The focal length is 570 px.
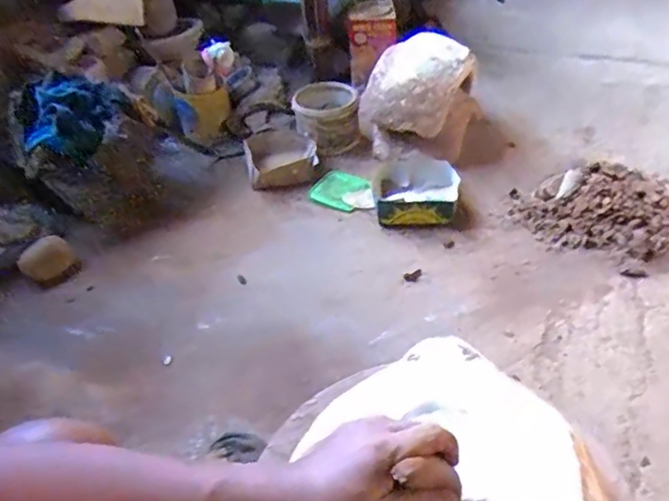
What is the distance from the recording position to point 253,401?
116.5cm

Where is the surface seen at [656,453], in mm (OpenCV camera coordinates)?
(520, 329, 895)

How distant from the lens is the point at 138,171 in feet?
5.32

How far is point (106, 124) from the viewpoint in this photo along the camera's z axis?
1.44 m

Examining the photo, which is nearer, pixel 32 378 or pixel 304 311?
pixel 32 378

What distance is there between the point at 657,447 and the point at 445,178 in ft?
2.40

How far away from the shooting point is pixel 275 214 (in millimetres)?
1504

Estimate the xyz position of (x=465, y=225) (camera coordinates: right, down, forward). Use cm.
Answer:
(31.6, -6.1, 136.2)

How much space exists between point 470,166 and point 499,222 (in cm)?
21.9

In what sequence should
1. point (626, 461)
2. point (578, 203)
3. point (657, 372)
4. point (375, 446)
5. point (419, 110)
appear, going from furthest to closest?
point (419, 110), point (578, 203), point (657, 372), point (626, 461), point (375, 446)

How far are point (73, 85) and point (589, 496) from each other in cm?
121.6

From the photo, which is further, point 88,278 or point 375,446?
point 88,278

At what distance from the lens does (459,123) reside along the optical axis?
1533 millimetres

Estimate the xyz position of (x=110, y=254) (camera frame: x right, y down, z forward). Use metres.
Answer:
(-0.511, 0.008, 1.352)

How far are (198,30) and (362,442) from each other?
1580 millimetres

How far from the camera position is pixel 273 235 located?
4.711 ft

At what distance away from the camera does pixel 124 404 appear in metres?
1.16

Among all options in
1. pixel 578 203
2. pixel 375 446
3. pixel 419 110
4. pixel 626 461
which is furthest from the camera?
pixel 419 110

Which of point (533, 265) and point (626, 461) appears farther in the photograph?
point (533, 265)

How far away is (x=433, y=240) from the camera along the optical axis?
1334 millimetres

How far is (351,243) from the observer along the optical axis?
4.610 feet

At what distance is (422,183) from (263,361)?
0.58 meters
